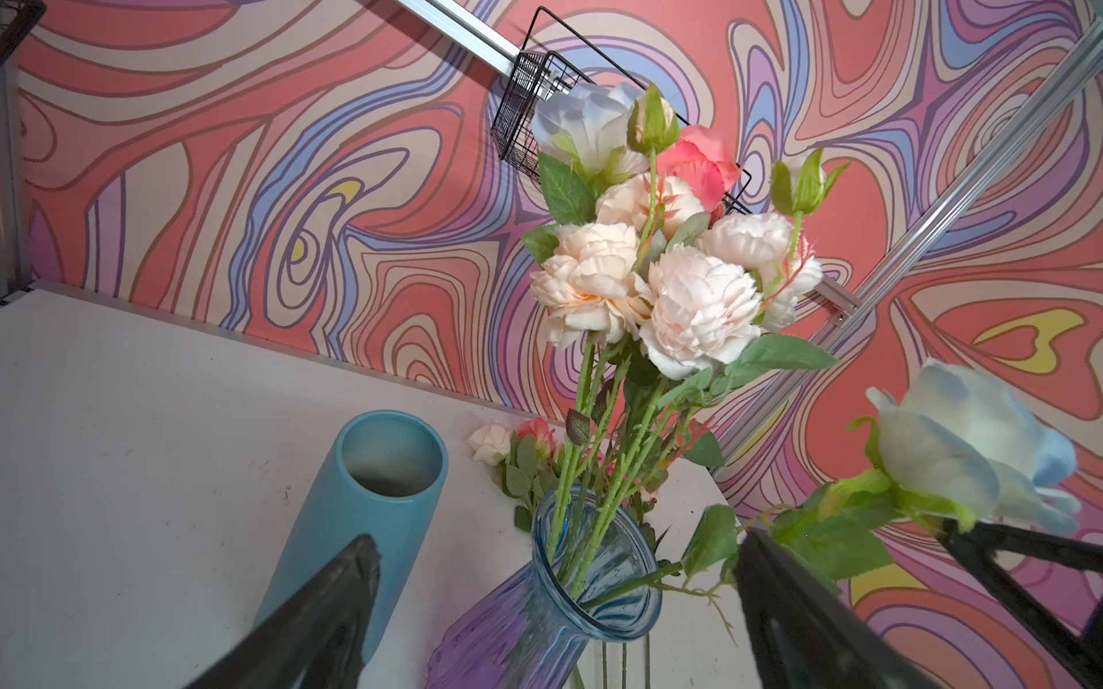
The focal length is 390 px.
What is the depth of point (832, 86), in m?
0.580
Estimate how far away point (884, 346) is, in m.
0.730
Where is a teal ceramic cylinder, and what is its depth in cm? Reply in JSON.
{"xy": [385, 441], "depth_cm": 27.4}
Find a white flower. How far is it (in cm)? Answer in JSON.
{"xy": [698, 331], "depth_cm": 18.7}
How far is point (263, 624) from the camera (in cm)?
6.9
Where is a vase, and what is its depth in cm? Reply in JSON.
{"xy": [519, 639], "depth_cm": 27.1}
